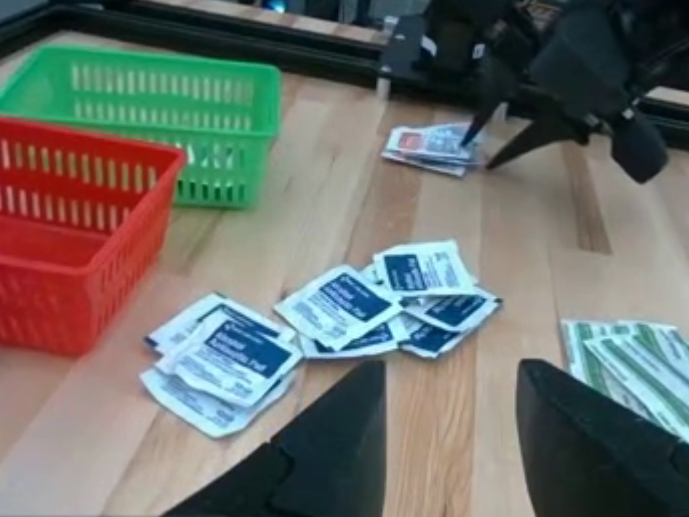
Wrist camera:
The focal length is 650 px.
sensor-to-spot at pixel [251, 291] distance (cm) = 34.5
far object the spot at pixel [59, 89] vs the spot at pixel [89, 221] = spot at pixel [59, 89]
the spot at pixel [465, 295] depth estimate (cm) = 35.0
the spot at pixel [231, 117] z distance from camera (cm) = 47.0
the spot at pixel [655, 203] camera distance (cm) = 48.5
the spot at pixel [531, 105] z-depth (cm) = 56.3
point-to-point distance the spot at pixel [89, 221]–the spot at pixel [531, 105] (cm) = 38.0
